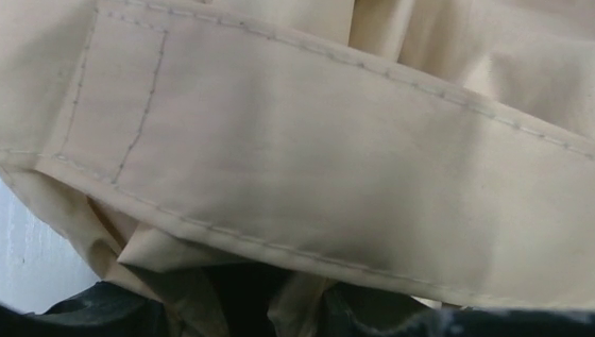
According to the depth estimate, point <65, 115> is seven centimetres from the camera.
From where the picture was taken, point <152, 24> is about seven centimetres away.
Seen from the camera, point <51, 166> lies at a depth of seven centimetres.
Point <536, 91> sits eight centimetres from the camera.
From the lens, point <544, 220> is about seven centimetres away.
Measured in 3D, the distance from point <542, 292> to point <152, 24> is eight centimetres.
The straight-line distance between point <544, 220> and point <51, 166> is eight centimetres.
